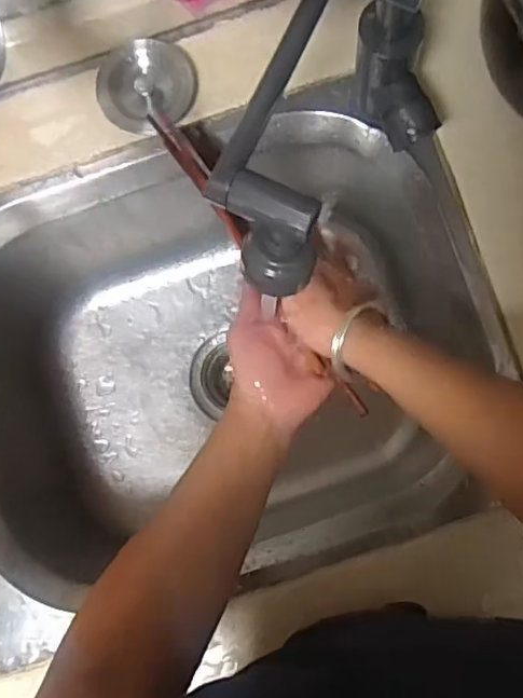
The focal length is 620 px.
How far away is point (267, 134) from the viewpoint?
56.5 centimetres

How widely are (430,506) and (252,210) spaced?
29.3 centimetres

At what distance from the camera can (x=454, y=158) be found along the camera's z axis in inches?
21.73

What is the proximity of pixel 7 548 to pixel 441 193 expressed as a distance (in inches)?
19.39

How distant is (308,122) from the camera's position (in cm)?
56.2

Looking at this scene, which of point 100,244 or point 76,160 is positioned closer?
point 76,160

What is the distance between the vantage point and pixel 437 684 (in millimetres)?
429

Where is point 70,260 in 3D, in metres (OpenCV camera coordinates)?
(-0.198, -0.092, 0.662)

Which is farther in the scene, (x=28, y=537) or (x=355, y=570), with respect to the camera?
(x=28, y=537)

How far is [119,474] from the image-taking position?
724 millimetres

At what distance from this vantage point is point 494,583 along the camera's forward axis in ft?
1.600

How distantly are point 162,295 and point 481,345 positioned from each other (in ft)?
1.283

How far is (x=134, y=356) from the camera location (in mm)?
750

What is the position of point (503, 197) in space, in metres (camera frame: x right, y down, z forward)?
(0.219, -0.136, 0.547)

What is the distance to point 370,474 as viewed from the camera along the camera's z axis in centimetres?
67.4

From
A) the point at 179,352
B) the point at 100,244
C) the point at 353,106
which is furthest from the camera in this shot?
the point at 179,352

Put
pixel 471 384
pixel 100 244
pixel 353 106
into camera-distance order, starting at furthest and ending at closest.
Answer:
1. pixel 100 244
2. pixel 353 106
3. pixel 471 384

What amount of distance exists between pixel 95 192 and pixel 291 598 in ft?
1.330

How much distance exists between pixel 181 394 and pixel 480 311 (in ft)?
1.217

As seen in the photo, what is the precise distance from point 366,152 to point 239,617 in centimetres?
41.4

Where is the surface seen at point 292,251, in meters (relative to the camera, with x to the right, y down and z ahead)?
(0.020, -0.061, 0.389)

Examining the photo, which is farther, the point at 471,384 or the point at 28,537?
the point at 28,537

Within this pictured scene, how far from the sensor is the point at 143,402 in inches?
29.30
